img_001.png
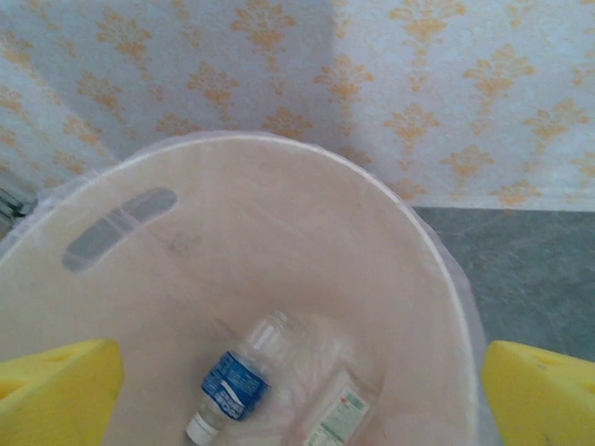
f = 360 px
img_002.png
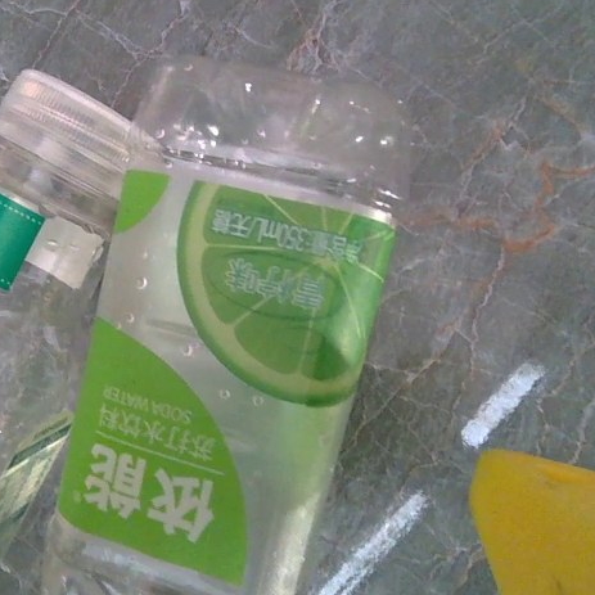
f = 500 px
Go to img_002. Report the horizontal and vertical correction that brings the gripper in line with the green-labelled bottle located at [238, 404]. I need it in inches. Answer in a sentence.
Adjust 0.0 inches right and 0.5 inches up.
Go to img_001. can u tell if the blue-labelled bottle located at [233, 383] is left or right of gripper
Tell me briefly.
Hmm, left.
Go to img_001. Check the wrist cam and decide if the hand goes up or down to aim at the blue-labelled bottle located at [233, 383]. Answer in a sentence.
Nudge it down.
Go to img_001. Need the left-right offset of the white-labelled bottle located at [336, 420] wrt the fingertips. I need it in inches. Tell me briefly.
1.3 inches right or so.
